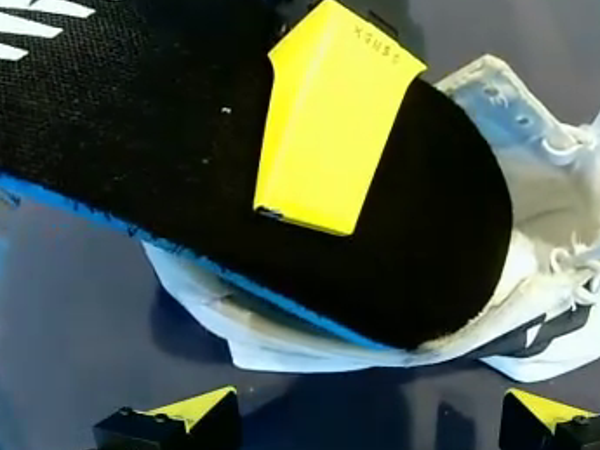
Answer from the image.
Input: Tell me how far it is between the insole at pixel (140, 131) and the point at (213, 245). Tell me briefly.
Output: Just about 2.2 centimeters.
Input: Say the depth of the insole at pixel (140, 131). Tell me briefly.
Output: About 5.3 centimeters from the camera.
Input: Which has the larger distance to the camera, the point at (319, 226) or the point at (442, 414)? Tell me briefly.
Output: It would be the point at (442, 414).
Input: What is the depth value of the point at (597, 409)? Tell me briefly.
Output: 14.2 centimeters or so.
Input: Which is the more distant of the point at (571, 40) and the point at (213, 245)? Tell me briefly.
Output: I think the point at (571, 40).
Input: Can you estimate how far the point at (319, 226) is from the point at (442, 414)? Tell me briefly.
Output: They're about 15.4 centimeters apart.
